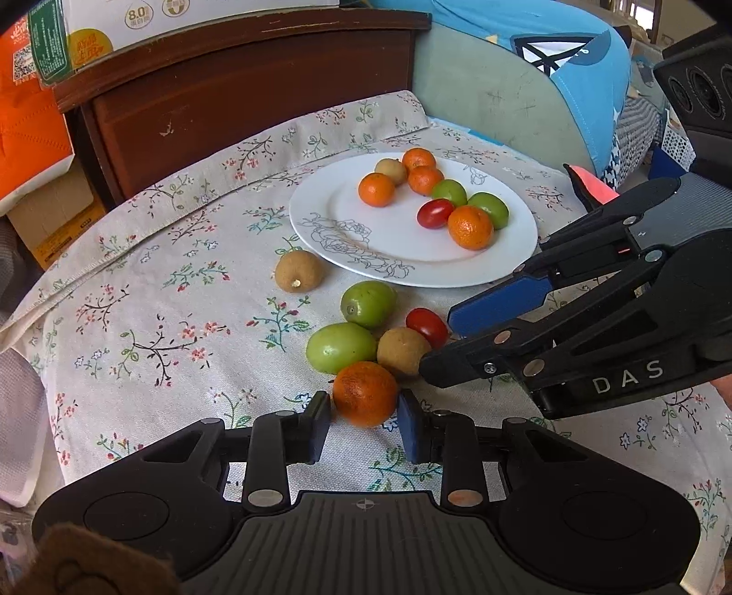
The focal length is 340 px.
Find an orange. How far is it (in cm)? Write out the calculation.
Pixel: (364, 391)
Endpoints: (339, 373), (391, 414)
Apparent size = √((391 − 339)² + (414 − 373)²) = 66 px
Real size ≈ 3.1 cm
Distance from the camera = focal length × real size / apparent size = 340 × 3.1 / 66 = 16.0 cm
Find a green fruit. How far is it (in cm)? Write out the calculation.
Pixel: (367, 302)
Endpoints: (344, 293), (392, 312)
Apparent size = √((392 − 344)² + (312 − 293)²) = 52 px
Real size ≈ 2.9 cm
Distance from the camera = focal length × real size / apparent size = 340 × 2.9 / 52 = 19.0 cm
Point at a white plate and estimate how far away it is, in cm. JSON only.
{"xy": [384, 244], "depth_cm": 24.7}
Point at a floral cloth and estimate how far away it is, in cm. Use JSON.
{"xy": [161, 323], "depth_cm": 20.4}
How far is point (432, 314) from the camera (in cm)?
18.7
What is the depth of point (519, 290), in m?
0.153
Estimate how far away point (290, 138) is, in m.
0.334
